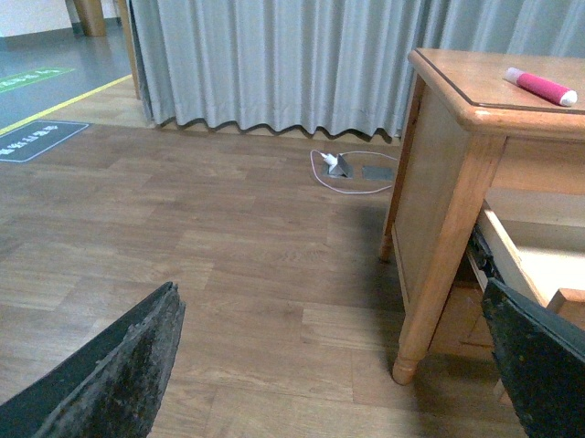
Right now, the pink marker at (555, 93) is 41 centimeters from the gripper tips.
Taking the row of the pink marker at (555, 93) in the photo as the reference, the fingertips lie below it.
